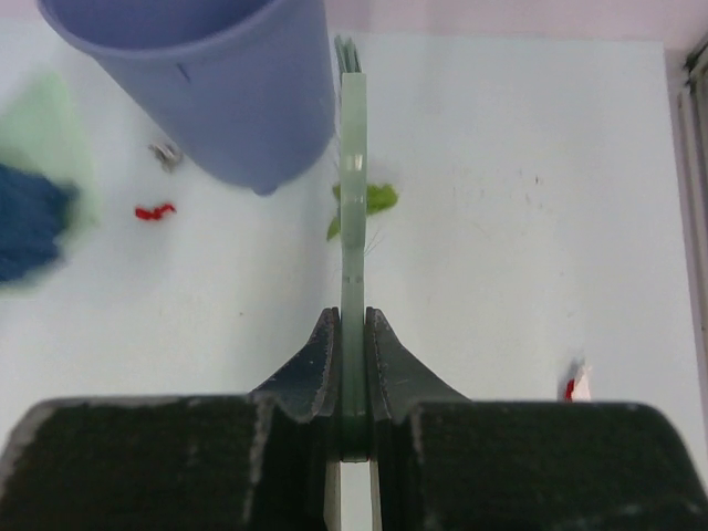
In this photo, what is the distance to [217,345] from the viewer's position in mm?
519

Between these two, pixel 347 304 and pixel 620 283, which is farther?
pixel 620 283

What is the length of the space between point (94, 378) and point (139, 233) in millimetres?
190

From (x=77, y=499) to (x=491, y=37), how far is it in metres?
0.721

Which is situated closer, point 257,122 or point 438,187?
point 257,122

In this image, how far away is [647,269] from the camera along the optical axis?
0.502 meters

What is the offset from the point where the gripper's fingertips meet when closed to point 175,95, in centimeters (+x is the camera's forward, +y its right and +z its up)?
(21.9, -15.6, 16.5)

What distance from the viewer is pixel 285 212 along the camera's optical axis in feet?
1.850

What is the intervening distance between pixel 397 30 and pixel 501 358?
49.2 cm

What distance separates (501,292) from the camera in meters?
0.509

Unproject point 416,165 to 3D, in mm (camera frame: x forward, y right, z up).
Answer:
(569, 75, 135)

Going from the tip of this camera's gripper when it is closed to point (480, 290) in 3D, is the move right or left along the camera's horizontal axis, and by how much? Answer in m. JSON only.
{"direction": "right", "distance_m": 0.145}

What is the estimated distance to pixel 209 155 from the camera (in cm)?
47.3

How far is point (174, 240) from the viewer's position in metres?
0.566

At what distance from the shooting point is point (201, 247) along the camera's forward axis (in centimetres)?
56.0

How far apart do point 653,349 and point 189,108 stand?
54.1 cm

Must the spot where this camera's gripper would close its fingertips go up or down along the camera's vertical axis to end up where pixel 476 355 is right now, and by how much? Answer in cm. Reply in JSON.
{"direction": "down", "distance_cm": 8.2}

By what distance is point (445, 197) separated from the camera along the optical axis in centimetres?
55.1

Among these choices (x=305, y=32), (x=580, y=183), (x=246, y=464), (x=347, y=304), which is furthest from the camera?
(x=580, y=183)

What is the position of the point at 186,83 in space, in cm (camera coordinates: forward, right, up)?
(35.2, -14.2, 15.2)

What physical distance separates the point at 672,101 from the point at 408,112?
1.189 feet

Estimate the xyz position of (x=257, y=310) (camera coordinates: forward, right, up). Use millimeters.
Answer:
(528, -124, -51)

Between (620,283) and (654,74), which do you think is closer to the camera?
(620,283)

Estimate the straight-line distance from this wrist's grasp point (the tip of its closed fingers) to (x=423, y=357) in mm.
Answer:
363

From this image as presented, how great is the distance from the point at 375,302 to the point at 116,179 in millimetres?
404

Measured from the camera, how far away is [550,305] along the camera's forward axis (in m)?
0.499

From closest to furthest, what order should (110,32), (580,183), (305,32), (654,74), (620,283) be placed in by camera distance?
(305,32) < (110,32) < (620,283) < (580,183) < (654,74)
